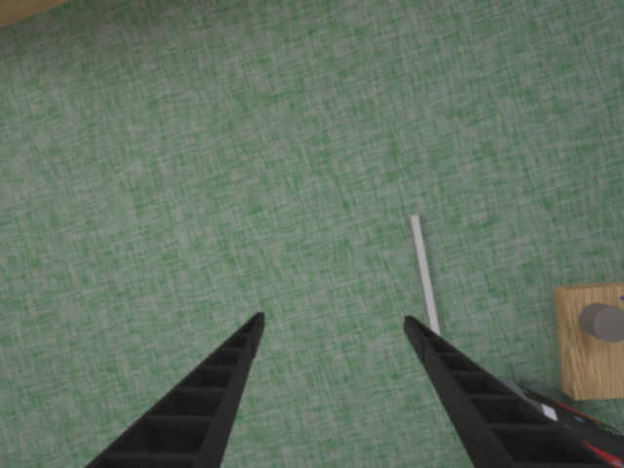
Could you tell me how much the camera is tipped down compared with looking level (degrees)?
85
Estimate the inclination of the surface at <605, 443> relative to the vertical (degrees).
46
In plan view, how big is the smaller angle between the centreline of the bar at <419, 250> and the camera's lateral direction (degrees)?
79
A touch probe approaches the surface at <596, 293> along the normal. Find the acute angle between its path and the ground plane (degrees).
89
